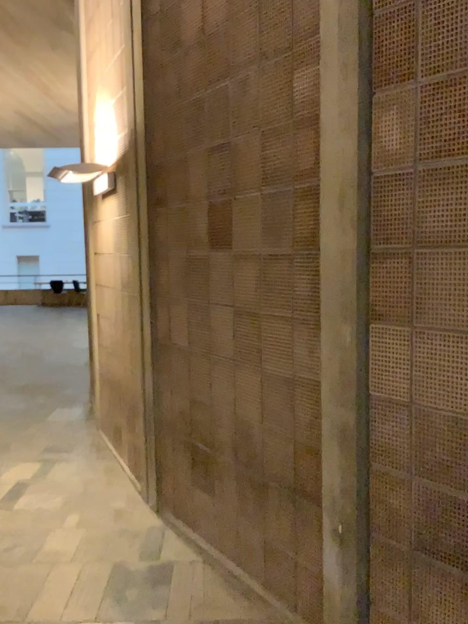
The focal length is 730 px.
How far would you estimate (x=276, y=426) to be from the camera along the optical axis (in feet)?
10.0

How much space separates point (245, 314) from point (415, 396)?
1053 mm

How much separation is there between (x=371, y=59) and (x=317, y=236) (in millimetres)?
619

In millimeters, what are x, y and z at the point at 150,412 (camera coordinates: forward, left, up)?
(4333, 498, -605)

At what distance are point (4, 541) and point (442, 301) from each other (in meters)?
2.78

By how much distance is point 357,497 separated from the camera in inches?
102

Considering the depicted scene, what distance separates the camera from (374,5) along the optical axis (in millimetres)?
2395

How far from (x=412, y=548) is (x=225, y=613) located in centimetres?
108

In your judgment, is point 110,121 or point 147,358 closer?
point 147,358

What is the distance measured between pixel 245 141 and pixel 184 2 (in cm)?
95

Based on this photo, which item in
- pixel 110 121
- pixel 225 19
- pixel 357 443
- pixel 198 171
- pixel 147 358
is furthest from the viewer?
pixel 110 121

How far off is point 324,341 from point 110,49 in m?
2.83

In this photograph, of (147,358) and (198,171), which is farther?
(147,358)

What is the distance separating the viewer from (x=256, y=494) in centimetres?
324

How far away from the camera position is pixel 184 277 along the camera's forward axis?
3.80 meters

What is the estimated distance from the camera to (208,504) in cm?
369

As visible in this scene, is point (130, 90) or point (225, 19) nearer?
point (225, 19)

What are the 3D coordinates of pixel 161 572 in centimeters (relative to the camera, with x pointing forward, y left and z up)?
(350, 36, -127)

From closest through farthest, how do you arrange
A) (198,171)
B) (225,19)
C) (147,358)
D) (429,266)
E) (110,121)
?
1. (429,266)
2. (225,19)
3. (198,171)
4. (147,358)
5. (110,121)

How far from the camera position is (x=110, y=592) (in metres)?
3.29

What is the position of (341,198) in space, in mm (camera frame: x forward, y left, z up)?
(2546, -370, 391)

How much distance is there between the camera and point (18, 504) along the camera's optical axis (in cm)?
441

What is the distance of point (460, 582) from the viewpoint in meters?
2.26
